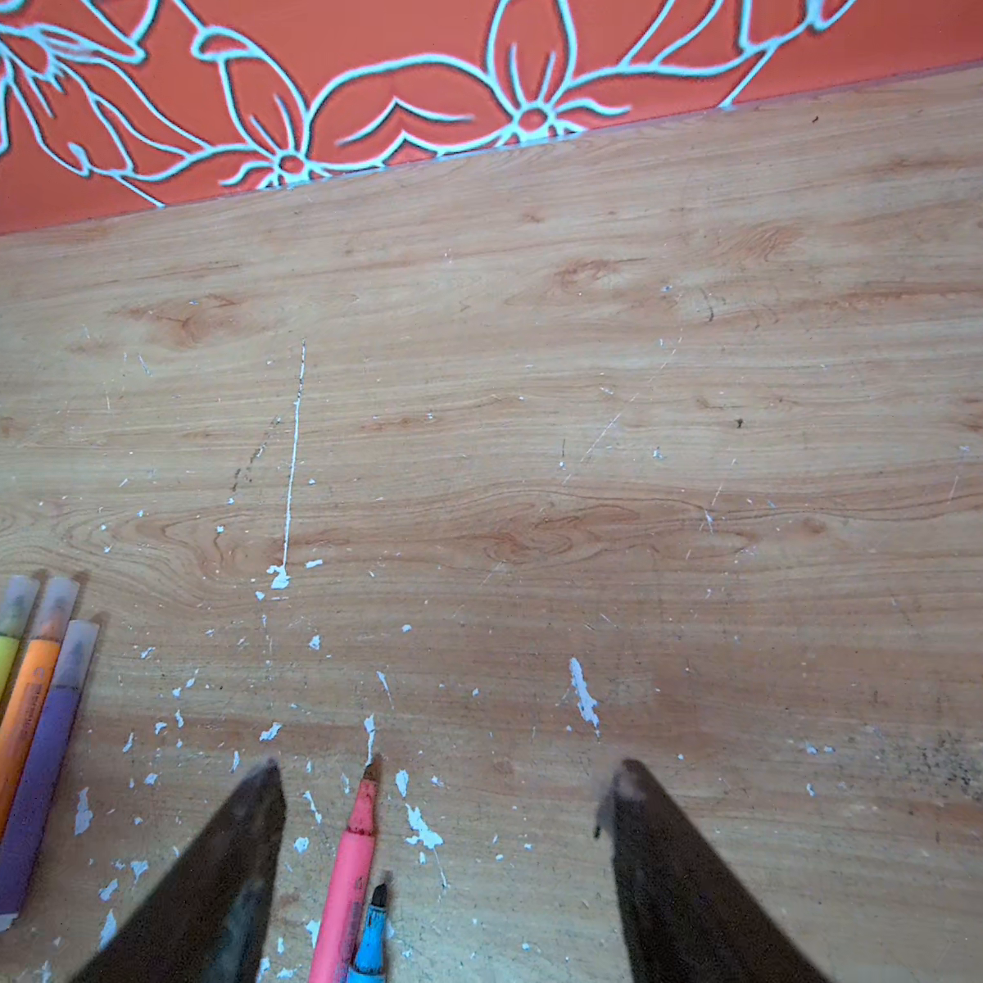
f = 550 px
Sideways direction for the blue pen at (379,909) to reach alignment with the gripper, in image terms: right.
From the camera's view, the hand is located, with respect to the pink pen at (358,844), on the right.
